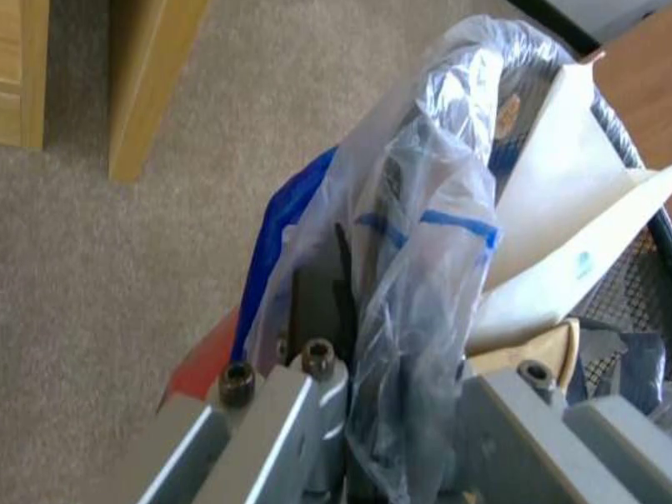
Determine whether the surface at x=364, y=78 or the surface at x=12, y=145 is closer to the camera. surface at x=12, y=145
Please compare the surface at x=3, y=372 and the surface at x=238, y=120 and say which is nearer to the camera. surface at x=3, y=372
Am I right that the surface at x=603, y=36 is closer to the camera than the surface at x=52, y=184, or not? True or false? False
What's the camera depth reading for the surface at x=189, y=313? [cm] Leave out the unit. 44.4
